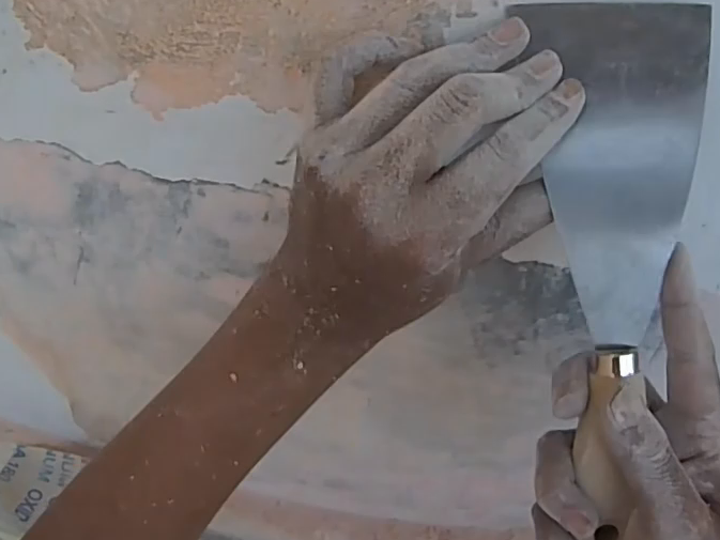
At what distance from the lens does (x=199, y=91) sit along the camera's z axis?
0.828ft

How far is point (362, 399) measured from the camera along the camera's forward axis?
36.5 centimetres

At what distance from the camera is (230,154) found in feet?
0.89

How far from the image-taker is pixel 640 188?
0.21 metres

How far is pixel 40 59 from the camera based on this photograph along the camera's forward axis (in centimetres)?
24.9

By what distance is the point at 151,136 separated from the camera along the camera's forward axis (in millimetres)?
270

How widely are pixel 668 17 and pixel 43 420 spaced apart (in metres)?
0.47

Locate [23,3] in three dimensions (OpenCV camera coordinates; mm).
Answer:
(-141, -109, 232)

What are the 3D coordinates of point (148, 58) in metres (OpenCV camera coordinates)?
(-0.085, -0.084, 0.245)

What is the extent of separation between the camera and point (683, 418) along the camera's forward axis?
0.680ft

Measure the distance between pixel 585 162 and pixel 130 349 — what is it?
272 millimetres

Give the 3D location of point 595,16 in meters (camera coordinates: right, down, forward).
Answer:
(0.081, -0.087, 0.204)

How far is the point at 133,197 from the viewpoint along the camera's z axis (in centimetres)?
29.5

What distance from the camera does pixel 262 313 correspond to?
25.8 centimetres

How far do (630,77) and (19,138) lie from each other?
10.48 inches

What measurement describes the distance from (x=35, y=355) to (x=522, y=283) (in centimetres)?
30.7
